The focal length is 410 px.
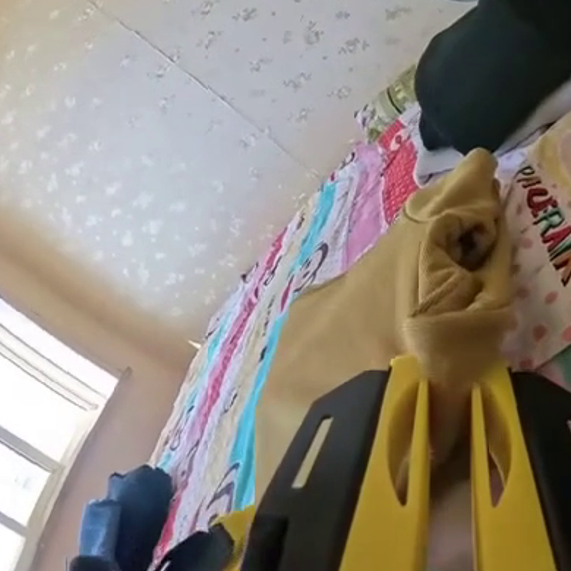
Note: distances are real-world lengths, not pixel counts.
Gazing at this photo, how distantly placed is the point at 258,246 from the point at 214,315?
495 millimetres

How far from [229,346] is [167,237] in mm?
1064

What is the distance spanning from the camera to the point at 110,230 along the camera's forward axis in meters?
2.225

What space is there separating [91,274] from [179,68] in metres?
1.204

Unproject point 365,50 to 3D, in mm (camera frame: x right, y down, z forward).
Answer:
(257, -994, 1610)

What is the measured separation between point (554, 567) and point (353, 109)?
188.0 centimetres

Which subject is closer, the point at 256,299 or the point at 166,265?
the point at 256,299

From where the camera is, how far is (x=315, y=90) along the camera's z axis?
172.7 cm

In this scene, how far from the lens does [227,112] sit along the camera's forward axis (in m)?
1.847

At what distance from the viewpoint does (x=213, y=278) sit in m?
2.261

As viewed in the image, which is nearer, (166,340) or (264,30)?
(264,30)

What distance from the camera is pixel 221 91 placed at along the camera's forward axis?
1811mm

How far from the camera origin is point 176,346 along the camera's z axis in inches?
99.29

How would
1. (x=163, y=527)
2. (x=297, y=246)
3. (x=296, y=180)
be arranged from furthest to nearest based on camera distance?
(x=296, y=180) > (x=297, y=246) > (x=163, y=527)

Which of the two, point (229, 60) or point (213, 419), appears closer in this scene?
point (213, 419)

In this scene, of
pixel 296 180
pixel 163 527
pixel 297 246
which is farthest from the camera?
pixel 296 180

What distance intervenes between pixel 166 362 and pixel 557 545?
2604mm

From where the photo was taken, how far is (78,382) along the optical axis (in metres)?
2.277

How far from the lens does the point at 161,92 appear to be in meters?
1.863

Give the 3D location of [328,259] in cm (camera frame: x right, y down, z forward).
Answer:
(8.8, -5.4, 87.5)

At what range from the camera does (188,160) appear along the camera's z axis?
198.2cm

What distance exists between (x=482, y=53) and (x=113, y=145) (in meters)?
1.987

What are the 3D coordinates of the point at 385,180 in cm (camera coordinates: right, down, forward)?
(21.8, -24.6, 93.0)
